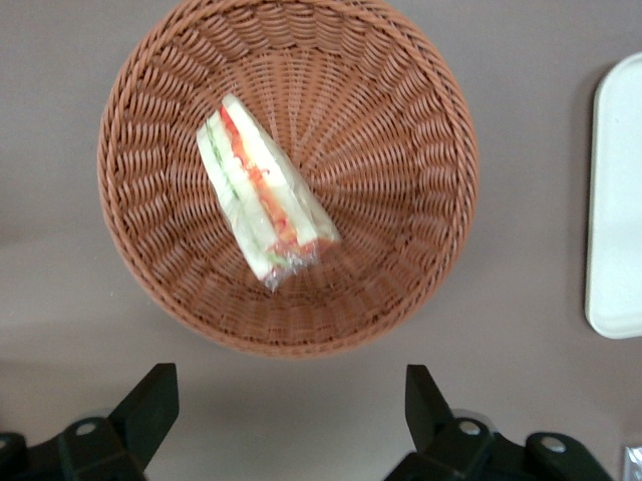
> What is the vertical displacement of the sandwich at (264, 195) from the gripper axis in the gripper frame? I need it in cm. Leave out the unit. Use signs: + is down.
-6.9
> Across and up/down, how far is the basket at (401, 150) from where the TCP is pointing? I need it in cm. Leave out the unit. Use signs: + is left and down.
-7.9, -10.4
> What's the lateral misalignment of the sandwich at (264, 195) relative to the jaws? I need it in cm. Leave out the unit. Positive means left.
2.6
